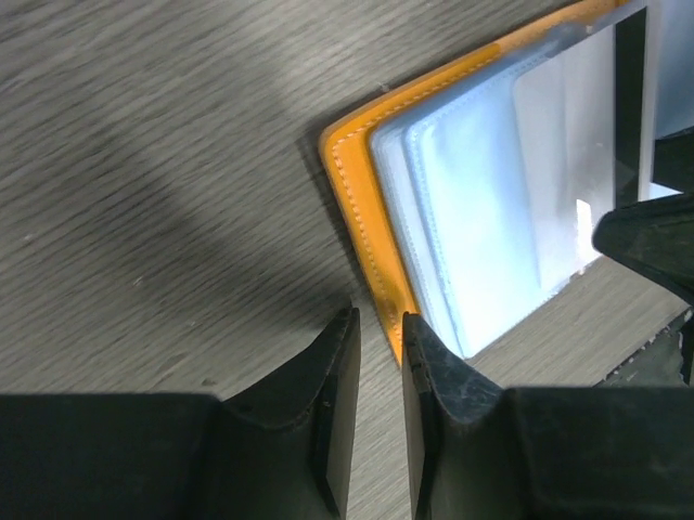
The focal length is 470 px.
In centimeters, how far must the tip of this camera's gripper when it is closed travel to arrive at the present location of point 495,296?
4.2

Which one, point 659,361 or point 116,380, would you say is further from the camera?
point 659,361

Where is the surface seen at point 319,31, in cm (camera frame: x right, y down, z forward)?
(-0.6, -5.2, 10.7)

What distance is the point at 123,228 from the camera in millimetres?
110

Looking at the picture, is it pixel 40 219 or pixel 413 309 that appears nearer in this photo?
pixel 40 219

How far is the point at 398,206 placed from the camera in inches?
4.96

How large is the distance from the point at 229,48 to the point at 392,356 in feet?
0.371

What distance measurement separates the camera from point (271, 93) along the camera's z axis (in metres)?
0.109

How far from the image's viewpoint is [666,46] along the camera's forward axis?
143mm

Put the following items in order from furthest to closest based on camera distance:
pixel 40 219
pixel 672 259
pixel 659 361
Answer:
pixel 659 361 > pixel 672 259 > pixel 40 219

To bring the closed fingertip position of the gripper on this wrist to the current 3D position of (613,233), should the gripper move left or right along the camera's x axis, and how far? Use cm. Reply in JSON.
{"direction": "right", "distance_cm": 7.1}

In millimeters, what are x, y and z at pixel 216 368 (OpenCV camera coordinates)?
(-37, 32, 139)

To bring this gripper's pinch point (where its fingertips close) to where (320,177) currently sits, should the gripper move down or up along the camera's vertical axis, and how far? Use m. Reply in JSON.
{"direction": "up", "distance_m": 0.041}

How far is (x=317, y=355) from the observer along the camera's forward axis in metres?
0.102

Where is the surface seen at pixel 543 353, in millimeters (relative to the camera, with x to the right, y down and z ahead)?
(94, 45, 216)

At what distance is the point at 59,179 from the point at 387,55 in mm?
79

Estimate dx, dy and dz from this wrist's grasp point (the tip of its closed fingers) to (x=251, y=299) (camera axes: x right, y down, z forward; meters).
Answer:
(-0.036, -0.008, -0.016)

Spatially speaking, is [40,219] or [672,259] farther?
[672,259]

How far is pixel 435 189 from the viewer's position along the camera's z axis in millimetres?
128

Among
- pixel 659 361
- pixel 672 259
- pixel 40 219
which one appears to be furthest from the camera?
pixel 659 361

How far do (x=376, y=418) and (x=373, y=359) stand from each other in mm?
32

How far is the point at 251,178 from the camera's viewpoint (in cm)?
11.7

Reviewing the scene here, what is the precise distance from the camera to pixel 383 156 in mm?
117

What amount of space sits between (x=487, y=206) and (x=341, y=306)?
0.054m

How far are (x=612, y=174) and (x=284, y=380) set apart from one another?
5.23 inches

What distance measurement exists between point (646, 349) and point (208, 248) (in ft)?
0.867

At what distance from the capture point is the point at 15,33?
87 mm
